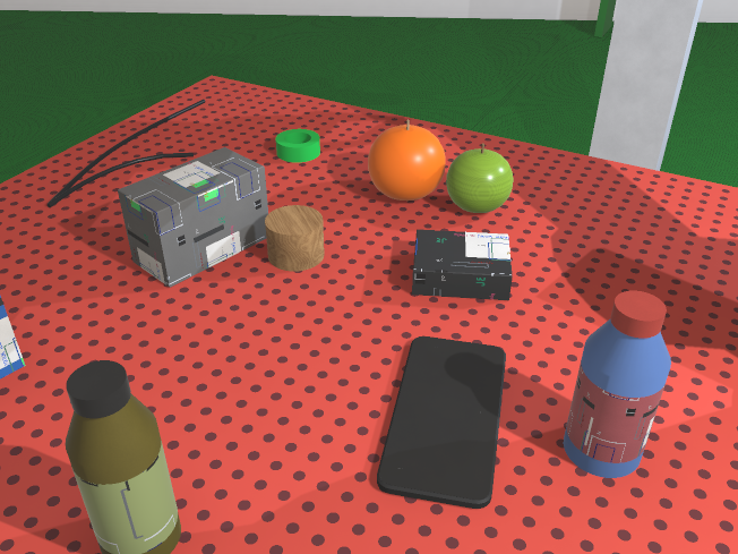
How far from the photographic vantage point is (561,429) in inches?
21.10

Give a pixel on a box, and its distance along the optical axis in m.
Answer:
[195, 214], 0.662 m

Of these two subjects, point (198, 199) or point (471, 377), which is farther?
point (198, 199)

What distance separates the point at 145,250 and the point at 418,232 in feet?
0.82

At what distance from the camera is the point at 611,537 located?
0.46m

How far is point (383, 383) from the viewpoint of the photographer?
0.57 meters

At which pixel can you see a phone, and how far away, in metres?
(445, 424), 0.529 metres

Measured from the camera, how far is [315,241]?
68.9 cm

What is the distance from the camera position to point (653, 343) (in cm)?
44.9

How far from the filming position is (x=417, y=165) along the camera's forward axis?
0.76 meters

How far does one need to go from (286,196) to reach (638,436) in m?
0.46

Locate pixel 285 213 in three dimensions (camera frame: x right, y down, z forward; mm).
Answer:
(-78, -60, 705)

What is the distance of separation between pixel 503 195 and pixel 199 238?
301 mm

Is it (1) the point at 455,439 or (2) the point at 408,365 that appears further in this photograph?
(2) the point at 408,365

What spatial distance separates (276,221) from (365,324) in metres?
0.14

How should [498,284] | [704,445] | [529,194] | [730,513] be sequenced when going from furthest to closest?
1. [529,194]
2. [498,284]
3. [704,445]
4. [730,513]

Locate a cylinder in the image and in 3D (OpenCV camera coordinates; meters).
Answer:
[294, 238], at (-0.067, -0.035, 0.676)

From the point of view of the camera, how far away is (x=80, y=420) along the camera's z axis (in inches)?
15.26

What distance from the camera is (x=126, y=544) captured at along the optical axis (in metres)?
0.43

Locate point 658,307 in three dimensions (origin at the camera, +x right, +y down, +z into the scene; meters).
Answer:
(0.173, 0.018, 0.448)
